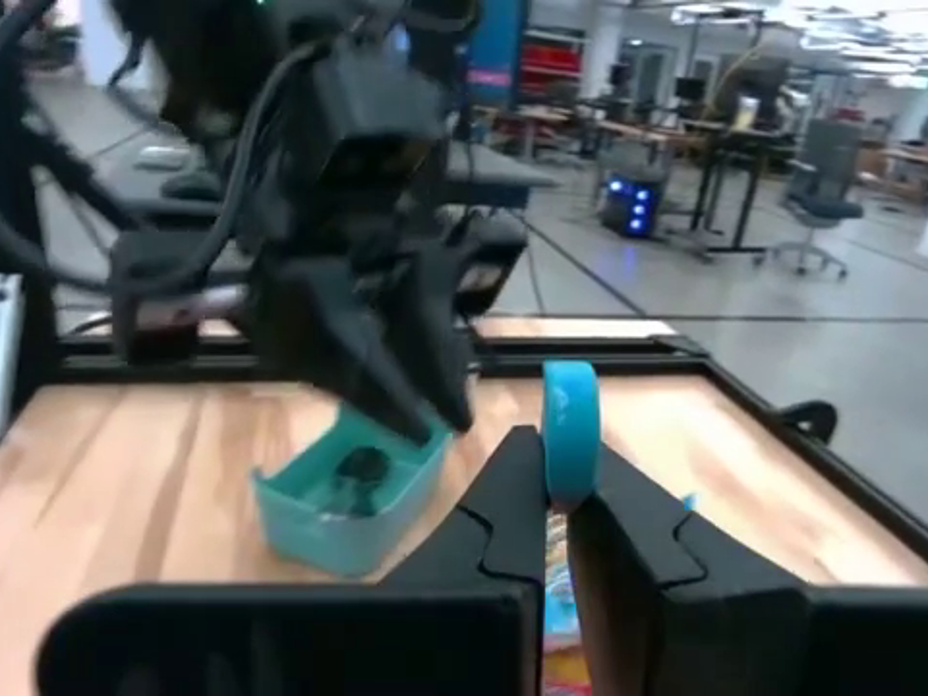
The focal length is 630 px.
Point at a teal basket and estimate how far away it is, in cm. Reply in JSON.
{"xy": [337, 542], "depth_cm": 39.4}
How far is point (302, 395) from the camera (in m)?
0.63
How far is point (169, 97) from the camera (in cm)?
26.6
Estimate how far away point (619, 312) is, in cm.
347.9
